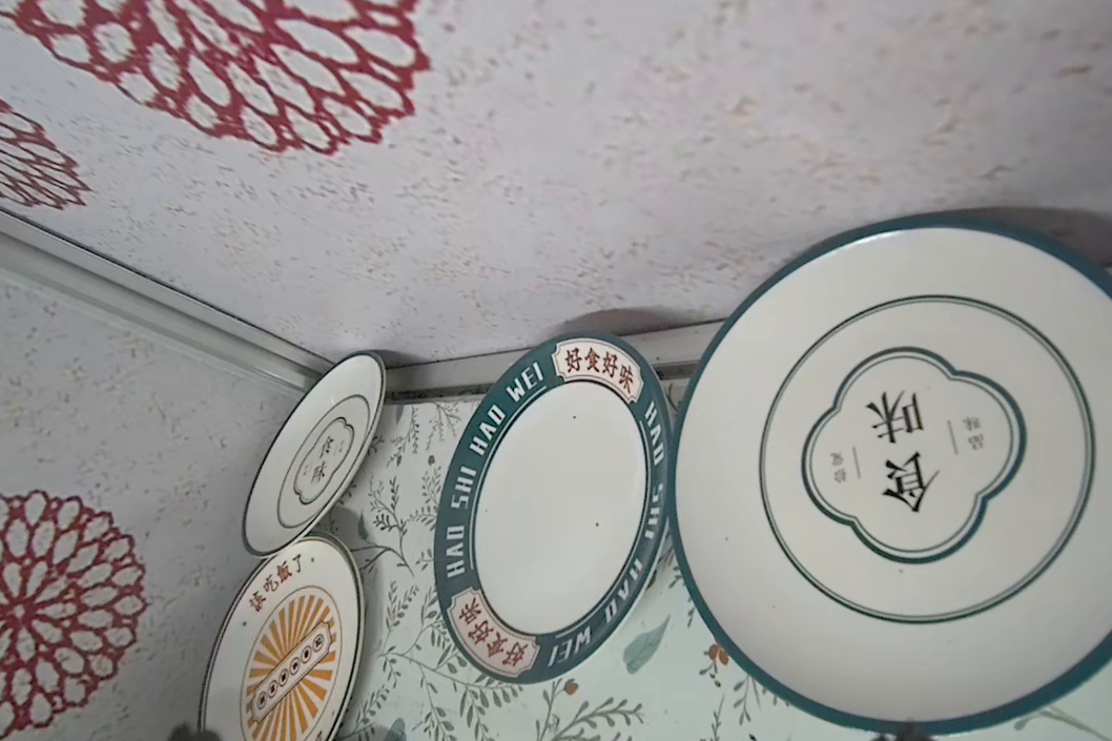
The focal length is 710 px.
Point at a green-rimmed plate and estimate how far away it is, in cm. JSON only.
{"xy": [937, 447], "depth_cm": 26.0}
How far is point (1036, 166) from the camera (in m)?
0.244
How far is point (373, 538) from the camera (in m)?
0.525
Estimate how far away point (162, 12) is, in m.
0.277
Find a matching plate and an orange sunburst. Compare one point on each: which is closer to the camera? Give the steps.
Matching plate: pixel (551, 512), depth ≈ 39.7 cm
Orange sunburst: pixel (291, 670), depth ≈ 52.8 cm
Comparison: 39.7 < 52.8
Closer to the camera: matching plate
